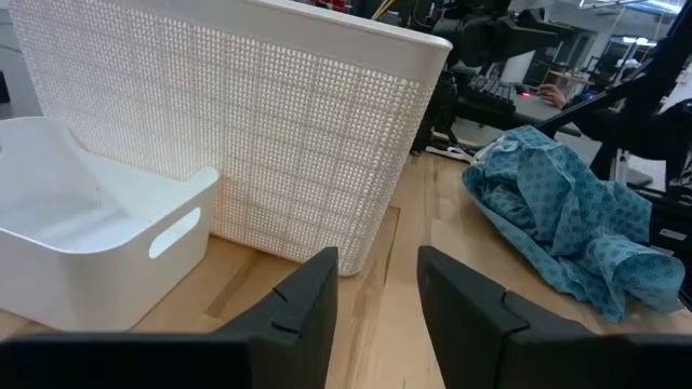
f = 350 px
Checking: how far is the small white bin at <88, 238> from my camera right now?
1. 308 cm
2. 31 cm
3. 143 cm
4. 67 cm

2.

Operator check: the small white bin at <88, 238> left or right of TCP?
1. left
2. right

1.

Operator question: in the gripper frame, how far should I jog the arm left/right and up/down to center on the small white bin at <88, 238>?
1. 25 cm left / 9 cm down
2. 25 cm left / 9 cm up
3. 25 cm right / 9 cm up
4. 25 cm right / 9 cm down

1.

